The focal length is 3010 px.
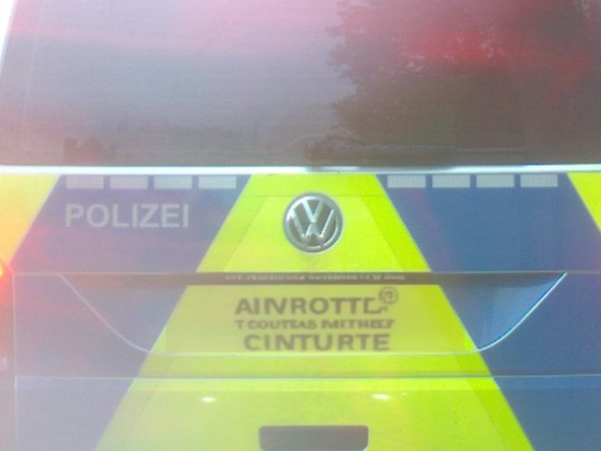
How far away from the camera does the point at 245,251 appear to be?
7000 millimetres

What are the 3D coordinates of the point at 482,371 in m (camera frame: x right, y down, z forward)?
(0.42, 0.34, 7.01)

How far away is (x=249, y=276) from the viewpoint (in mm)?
7007

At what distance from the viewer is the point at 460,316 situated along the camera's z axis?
7.03m

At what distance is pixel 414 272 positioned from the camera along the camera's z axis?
700cm

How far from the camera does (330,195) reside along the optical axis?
700cm

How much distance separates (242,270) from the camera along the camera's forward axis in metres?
7.01

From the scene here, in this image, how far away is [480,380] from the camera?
701 cm

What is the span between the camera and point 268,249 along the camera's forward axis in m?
7.02

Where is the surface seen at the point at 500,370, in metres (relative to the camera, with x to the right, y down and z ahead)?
(0.46, 0.33, 6.99)

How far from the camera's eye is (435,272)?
6.99m
